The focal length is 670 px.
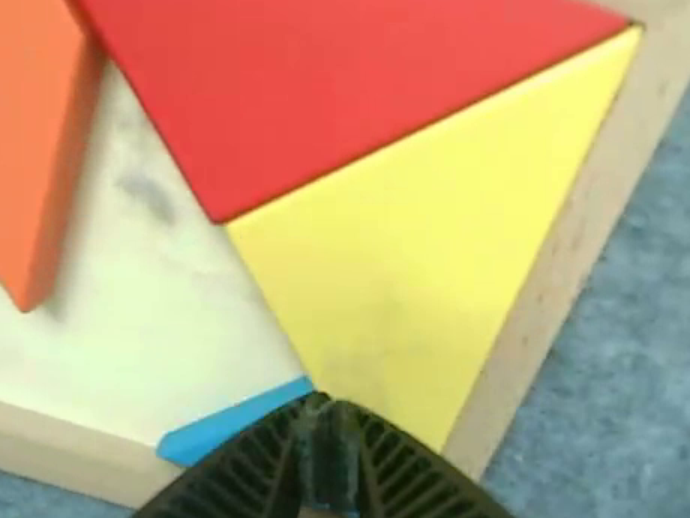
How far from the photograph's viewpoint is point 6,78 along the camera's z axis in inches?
3.66

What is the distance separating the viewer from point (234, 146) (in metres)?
0.093

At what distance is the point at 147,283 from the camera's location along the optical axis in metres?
0.107

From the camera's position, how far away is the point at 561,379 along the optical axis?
0.368ft

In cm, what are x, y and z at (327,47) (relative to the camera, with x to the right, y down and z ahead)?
(-0.2, -2.7, 8.7)

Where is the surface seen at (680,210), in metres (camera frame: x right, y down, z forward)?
(0.050, -0.007, 0.100)

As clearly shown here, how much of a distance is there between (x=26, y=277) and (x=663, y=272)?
0.097 metres

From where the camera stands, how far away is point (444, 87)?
88mm

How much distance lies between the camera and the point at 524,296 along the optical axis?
0.098 metres

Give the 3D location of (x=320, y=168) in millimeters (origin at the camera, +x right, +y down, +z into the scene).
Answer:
(-3, -12, 93)

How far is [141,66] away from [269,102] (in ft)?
0.055

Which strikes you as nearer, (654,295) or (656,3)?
(656,3)

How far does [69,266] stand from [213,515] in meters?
0.045

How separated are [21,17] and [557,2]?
0.220 ft

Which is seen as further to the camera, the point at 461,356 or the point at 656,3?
the point at 461,356

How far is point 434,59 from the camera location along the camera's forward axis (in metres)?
0.086

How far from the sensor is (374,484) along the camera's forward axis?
9.8 centimetres

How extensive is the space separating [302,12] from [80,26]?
29mm

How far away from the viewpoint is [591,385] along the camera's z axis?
112 mm

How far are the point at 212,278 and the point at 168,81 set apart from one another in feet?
0.100
